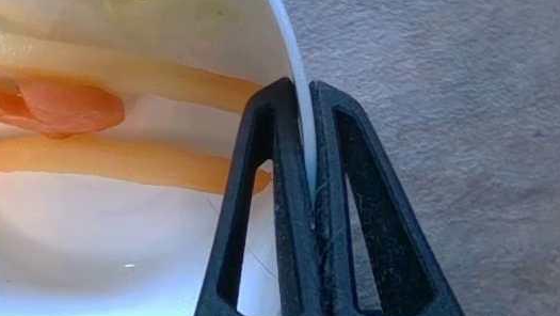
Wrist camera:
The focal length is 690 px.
<question>Estimate the camera's range to the spot at pixel x=543, y=2. (Unit: centimeters)</question>
<answer>72.1</answer>
<question>Estimate the camera's range to the spot at pixel x=490, y=52. (Unit: centimeters)</question>
<answer>73.7</answer>
<question>Estimate the camera's range to the spot at pixel x=485, y=56. (Unit: centimeters)</question>
<answer>73.8</answer>
<question>Estimate the camera's range to the spot at pixel x=339, y=8. (Unit: centimeters)</question>
<answer>72.7</answer>
<question>Estimate the camera's range to the spot at pixel x=437, y=67. (Unit: centimeters)</question>
<answer>74.3</answer>
<question>Estimate the camera's range to the spot at pixel x=334, y=10. (Unit: centimeters)</question>
<answer>72.7</answer>
<question>How far off is the spot at pixel x=419, y=36 from whoever took this picture? (Unit: centimeters)</question>
<answer>73.3</answer>
<question>The spot at pixel x=419, y=36 is how far from the spot at pixel x=490, y=52? (Unit: centimeters)</question>
<answer>7.7</answer>
